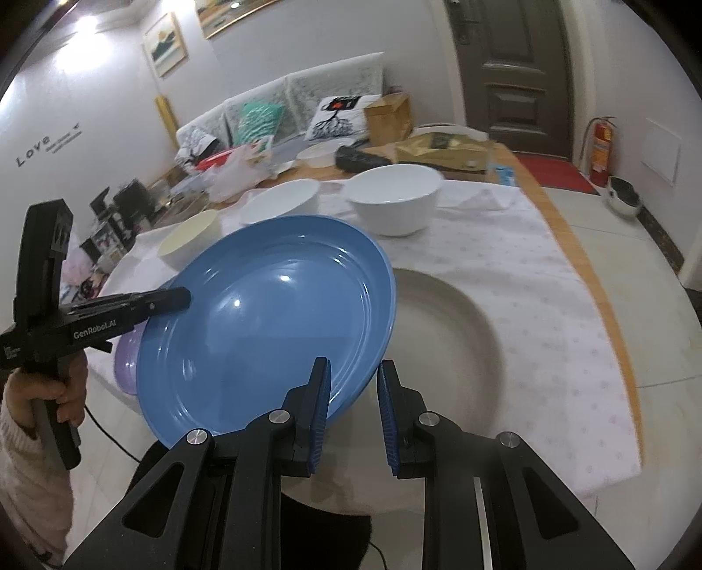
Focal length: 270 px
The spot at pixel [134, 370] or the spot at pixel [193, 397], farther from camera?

The spot at pixel [134, 370].

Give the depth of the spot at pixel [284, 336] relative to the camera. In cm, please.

17.9 cm.

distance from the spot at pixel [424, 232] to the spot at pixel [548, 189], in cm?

148.7 cm.

